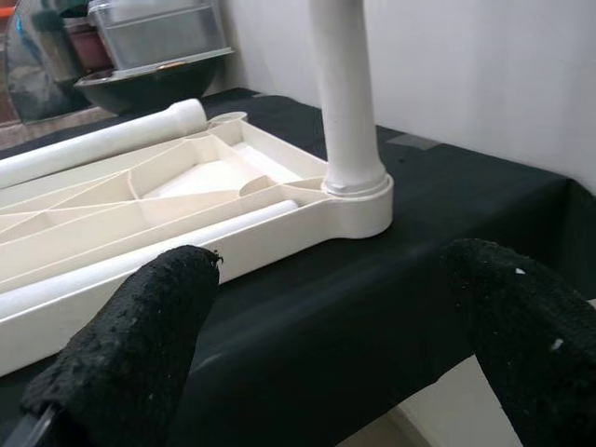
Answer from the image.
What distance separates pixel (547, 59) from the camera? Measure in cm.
31 cm.
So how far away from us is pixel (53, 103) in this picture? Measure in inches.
42 in.
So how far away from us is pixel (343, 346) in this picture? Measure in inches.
9 in.
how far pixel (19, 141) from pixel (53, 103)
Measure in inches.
6 in.
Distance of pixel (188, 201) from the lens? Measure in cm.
33 cm.
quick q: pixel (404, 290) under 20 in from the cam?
Yes.
